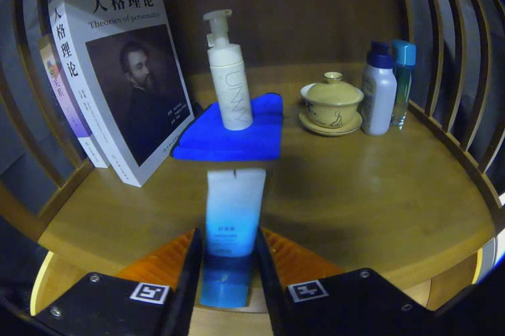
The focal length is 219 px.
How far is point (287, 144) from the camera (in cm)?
27.2
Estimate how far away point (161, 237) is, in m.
0.18
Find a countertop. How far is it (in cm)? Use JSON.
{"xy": [359, 205], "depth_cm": 16.8}
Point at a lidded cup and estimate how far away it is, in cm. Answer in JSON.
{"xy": [332, 100], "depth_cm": 23.1}
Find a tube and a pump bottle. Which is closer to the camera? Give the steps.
Tube: at (232, 225), depth: about 13.2 cm
Pump bottle: at (230, 79), depth: about 25.5 cm
Compare the depths: 13.2 < 25.5
Answer: tube
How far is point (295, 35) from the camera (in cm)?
29.5
